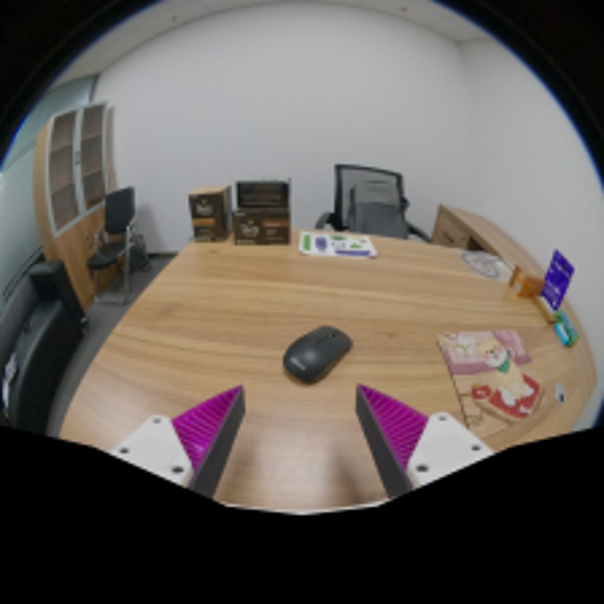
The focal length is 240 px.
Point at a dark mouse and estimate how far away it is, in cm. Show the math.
Pixel: (314, 354)
Edges: (302, 337), (331, 366)
Apparent size = √((331 − 302)² + (366 − 337)²) = 41 px
True size ≈ 5.4 cm
Distance from the camera = focal length × true size / apparent size = 240 × 5.4 / 41 = 31.6 cm
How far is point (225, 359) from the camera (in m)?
0.317
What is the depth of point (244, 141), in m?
1.397
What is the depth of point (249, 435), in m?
0.233
